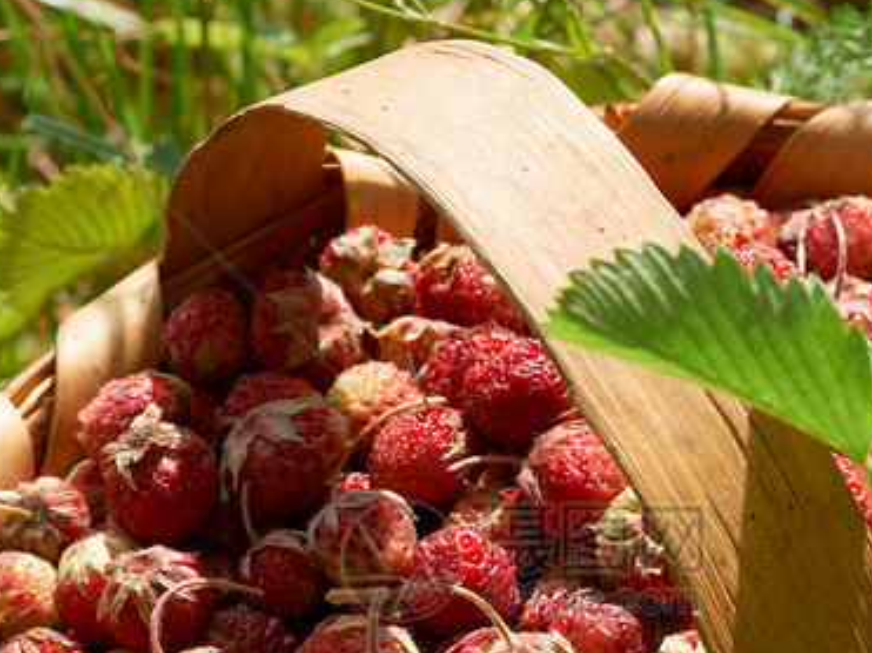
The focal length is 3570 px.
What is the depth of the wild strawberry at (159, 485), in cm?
55.0
